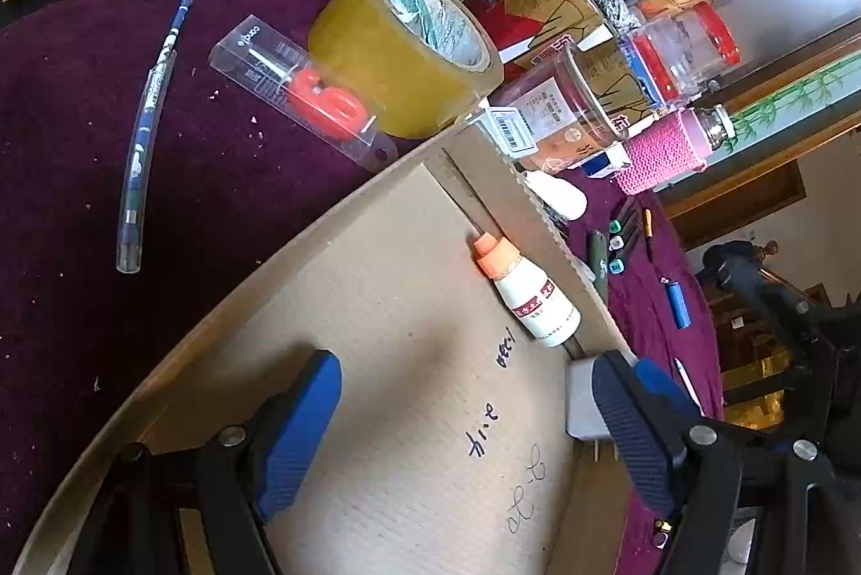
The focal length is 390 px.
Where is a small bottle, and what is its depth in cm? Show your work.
Pixel: (531, 295)
Edge pixels: (479, 238), (568, 337)
Apparent size = sqrt((568 - 479)^2 + (337 - 238)^2) = 133 px
True size ≈ 7.3 cm
Depth = focal length * true size / apparent size = 390 * 7.3 / 133 = 21.4 cm
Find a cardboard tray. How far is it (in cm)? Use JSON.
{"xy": [404, 539], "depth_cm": 11.5}
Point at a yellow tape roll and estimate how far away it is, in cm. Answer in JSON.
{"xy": [361, 48], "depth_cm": 16.4}
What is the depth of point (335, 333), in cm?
13.4
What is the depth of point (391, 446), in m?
0.130
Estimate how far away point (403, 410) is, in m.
0.141
